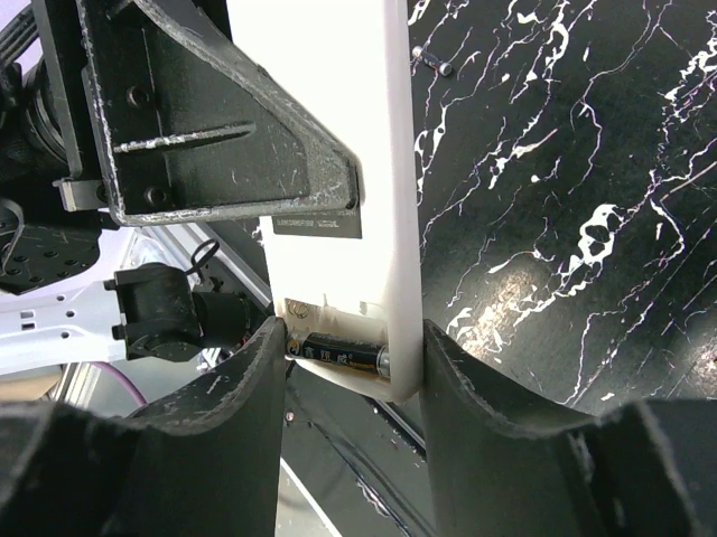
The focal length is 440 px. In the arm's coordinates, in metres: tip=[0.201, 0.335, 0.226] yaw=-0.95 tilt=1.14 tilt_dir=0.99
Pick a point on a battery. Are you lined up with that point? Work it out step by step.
Battery: pixel (364, 357)
Spot straight below the gripper: (357, 330)
Error right in the picture ≈ 0.016 m
Error up in the picture ≈ -0.008 m
Picture right, in the arm's axes = (cos(yaw), sin(yaw)) = (cos(-0.95), sin(-0.95)) = (0.582, -0.813)
Picture up, in the arm's axes = (-sin(yaw), cos(yaw)) = (0.813, 0.582)
Move = error right * picture right + error up * picture up = 0.016 * (0.582, -0.813) + (-0.008) * (0.813, 0.582) = (0.003, -0.018) m
Goal = tip + move = (0.201, 0.335) + (0.003, -0.018) = (0.204, 0.317) m
Distance to move = sqrt(0.003^2 + (-0.018)^2) = 0.018 m
Lined up (within 0.02 m)? 0.018 < 0.02, so yes
